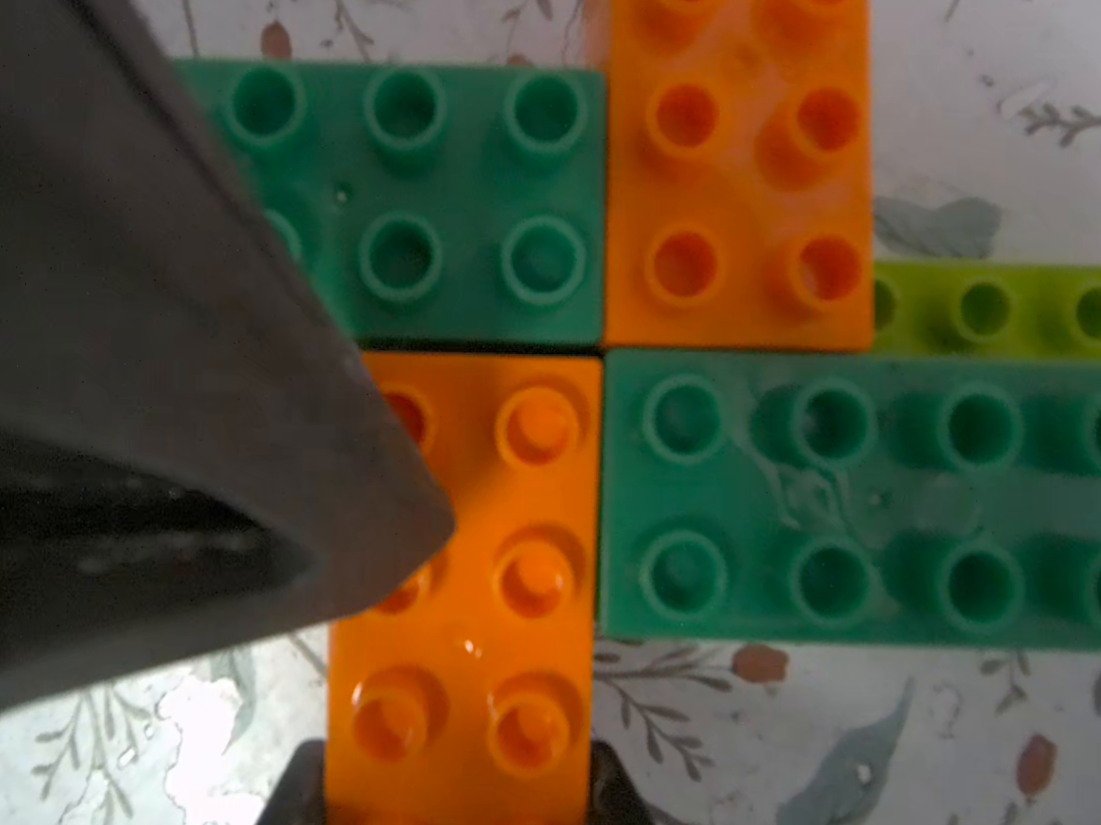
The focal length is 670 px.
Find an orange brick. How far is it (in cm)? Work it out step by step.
Pixel: (458, 670)
Edge pixels: (332, 632), (592, 641)
Apparent size = sqrt((592 - 332)^2 + (641 - 632)^2) = 260 px
Physical size: about 3.3 cm
Depth = focal length * physical size / apparent size = 670 * 3.3 / 260 = 8.5 cm
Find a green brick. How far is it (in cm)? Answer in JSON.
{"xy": [831, 500], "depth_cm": 8.5}
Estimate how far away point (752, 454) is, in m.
0.085
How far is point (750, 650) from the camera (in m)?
0.116
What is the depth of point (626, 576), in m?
0.085
